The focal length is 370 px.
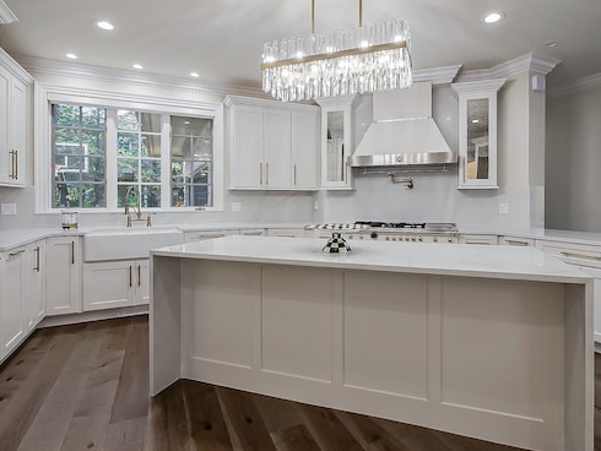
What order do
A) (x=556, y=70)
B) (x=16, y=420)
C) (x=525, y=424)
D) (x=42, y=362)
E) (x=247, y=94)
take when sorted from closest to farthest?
(x=525, y=424)
(x=16, y=420)
(x=42, y=362)
(x=556, y=70)
(x=247, y=94)

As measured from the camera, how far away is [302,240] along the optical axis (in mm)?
2519

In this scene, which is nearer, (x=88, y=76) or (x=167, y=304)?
(x=167, y=304)

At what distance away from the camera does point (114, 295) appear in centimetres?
372

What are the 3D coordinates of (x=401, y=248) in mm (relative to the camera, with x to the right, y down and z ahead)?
(609, 133, 2143)

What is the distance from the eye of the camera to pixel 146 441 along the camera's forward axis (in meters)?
1.86

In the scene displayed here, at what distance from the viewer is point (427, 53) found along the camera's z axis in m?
3.36

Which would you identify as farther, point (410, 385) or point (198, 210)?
point (198, 210)

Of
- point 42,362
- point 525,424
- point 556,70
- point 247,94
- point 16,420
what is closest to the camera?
point 525,424

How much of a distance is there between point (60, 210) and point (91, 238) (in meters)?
0.78

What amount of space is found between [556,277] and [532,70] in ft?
9.81

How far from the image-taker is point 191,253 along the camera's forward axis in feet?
6.85

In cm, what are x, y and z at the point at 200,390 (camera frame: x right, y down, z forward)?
(-60, 100, 233)

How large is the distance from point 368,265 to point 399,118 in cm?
284

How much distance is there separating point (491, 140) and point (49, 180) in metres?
4.59

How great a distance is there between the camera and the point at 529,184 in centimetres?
352

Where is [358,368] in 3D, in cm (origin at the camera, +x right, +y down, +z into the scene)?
(32, 77, 199)

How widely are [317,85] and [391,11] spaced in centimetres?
93

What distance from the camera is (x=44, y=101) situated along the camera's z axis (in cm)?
389

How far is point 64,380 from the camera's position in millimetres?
2525

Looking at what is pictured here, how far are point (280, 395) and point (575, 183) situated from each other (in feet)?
13.9

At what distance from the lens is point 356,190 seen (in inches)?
176

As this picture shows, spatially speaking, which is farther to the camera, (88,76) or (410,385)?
(88,76)
